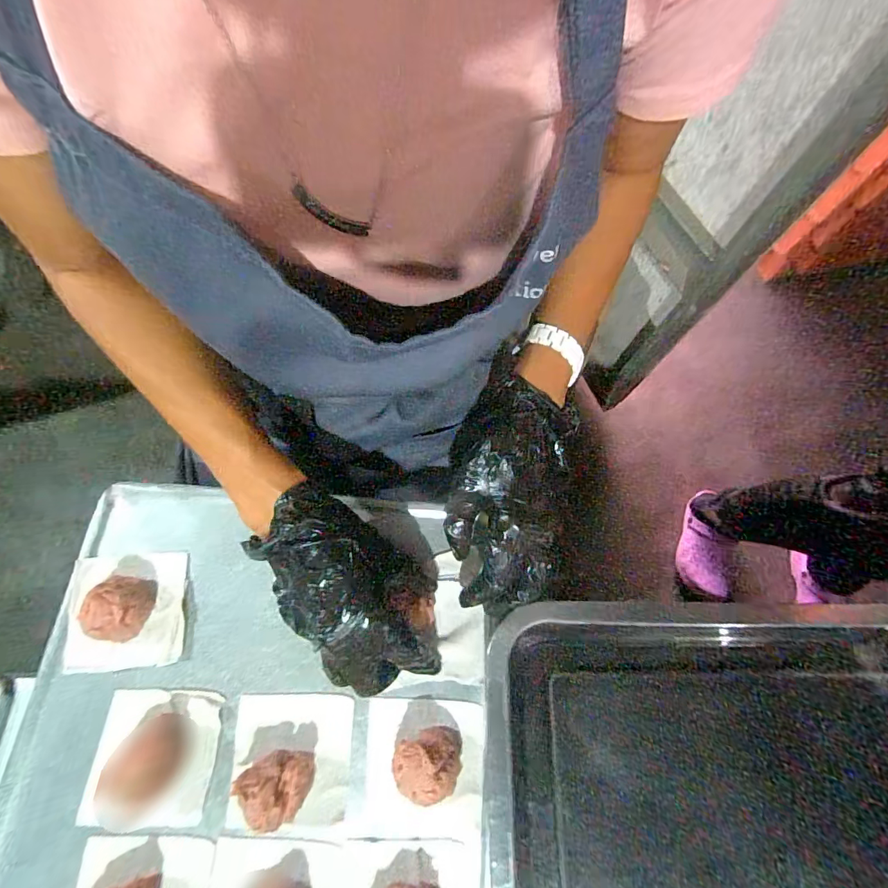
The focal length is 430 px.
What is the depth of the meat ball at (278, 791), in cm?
28.1
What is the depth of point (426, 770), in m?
0.270
